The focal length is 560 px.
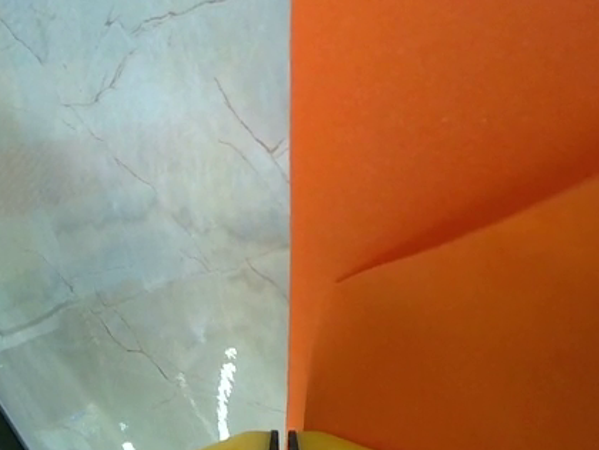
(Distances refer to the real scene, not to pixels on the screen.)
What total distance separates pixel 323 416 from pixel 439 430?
0.069 ft

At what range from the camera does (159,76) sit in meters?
0.10

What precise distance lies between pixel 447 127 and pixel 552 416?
33mm

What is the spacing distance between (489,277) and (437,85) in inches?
0.86

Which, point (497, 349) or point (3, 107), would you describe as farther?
point (3, 107)

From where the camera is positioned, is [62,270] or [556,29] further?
[62,270]

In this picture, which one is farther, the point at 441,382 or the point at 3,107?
the point at 3,107

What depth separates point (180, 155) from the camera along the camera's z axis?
0.343ft

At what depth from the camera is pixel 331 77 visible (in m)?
0.07

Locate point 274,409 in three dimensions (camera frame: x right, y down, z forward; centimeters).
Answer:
(-0.5, 3.5, 10.6)

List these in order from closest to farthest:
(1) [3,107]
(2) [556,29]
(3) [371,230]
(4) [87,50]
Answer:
1. (2) [556,29]
2. (3) [371,230]
3. (4) [87,50]
4. (1) [3,107]

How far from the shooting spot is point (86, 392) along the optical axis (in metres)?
0.19

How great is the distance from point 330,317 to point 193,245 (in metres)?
0.04

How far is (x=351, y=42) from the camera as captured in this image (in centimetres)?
6.8

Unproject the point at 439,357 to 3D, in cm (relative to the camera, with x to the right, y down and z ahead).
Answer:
(1.7, 1.6, 6.9)

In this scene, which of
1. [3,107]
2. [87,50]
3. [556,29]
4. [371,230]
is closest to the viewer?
[556,29]

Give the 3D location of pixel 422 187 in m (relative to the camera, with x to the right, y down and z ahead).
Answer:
(0.014, -0.004, 0.066)

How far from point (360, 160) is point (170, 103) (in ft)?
0.15

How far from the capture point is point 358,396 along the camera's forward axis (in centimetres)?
8.0

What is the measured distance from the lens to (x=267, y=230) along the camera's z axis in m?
0.09

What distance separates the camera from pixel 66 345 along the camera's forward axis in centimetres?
19.0

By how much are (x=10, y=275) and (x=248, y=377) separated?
0.15 m

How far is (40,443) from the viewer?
0.26 metres
